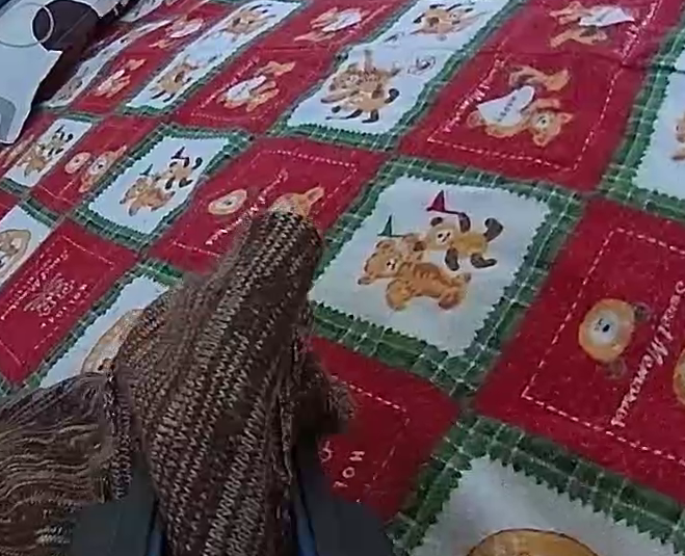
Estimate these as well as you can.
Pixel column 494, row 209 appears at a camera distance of 23.6 cm.
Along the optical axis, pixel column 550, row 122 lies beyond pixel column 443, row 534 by 8.8 cm.
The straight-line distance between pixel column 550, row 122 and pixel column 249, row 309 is 19.8 cm.
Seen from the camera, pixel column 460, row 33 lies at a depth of 32.9 cm.
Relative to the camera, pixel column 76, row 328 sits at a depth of 29.0 cm.
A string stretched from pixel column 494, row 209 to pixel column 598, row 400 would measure 8.8 cm.
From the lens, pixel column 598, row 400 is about 17.6 cm away.
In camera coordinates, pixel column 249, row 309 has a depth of 10.2 cm.
